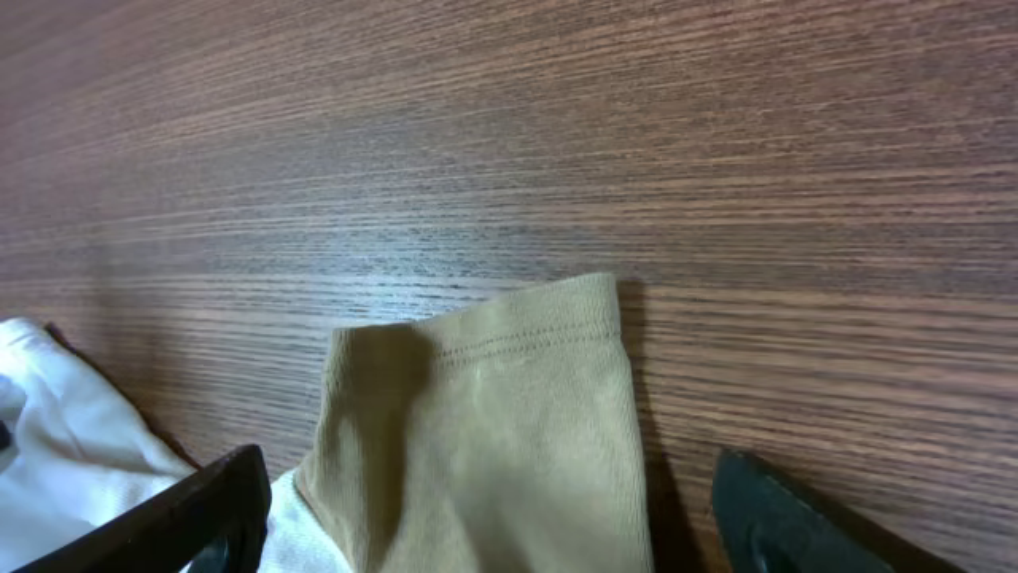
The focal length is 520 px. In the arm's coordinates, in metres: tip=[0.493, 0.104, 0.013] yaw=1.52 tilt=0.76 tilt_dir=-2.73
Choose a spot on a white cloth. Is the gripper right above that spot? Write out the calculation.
White cloth: at (86, 463)
Going straight down, the gripper lands at: (543, 463)
Offset right in the picture ≈ -0.165 m
Offset up in the picture ≈ -0.007 m
Picture right, in the arm's axes = (cos(yaw), sin(yaw)) = (cos(1.52), sin(1.52)) = (0.051, 0.999)
Picture up, in the arm's axes = (-sin(yaw), cos(yaw)) = (-0.999, 0.051)
Move = offset right · picture right + offset up · picture up = -0.165 · (0.051, 0.999) + (-0.007) · (-0.999, 0.051) = (-0.001, -0.165) m
Target = tip + move = (0.493, 0.104) + (-0.001, -0.165) = (0.492, -0.061) m
Length of the move = √((-0.001)² + (-0.165)²) = 0.165 m
Lined up (within 0.02 m)? 0.165 ≥ 0.02, so no
